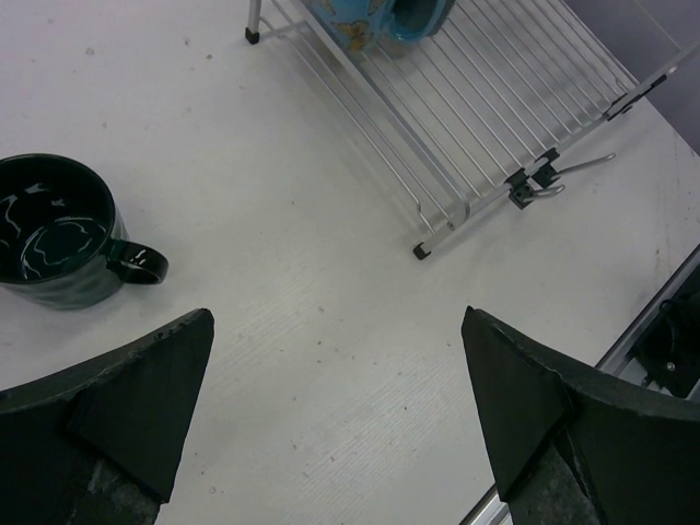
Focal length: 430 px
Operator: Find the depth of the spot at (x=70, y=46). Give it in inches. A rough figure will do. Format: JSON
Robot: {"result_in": 16}
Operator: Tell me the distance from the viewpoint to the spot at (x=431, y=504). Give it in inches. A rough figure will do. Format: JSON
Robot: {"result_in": 14}
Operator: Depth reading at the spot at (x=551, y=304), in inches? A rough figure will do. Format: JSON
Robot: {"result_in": 18}
